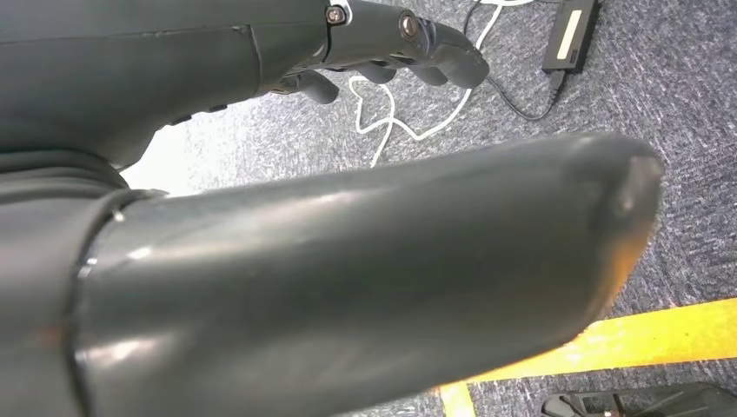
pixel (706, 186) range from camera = 43 centimeters
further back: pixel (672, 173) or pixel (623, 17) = pixel (623, 17)
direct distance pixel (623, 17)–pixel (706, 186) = 26 centimeters
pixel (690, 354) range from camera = 42 centimeters
